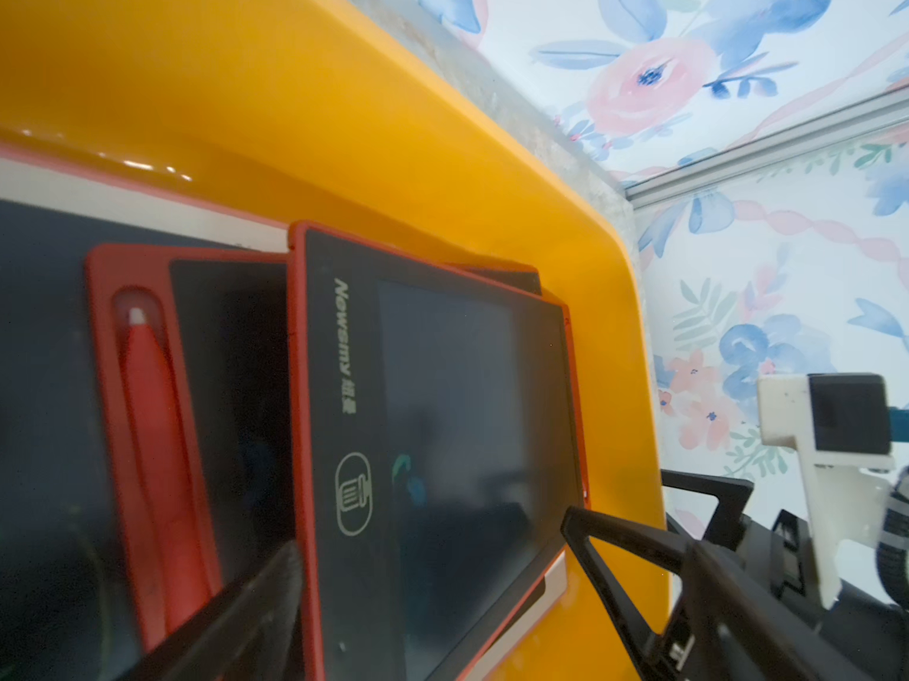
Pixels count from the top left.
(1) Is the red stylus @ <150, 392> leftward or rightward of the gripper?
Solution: Left.
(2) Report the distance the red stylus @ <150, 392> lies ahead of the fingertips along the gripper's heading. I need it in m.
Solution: Roughly 0.023 m.
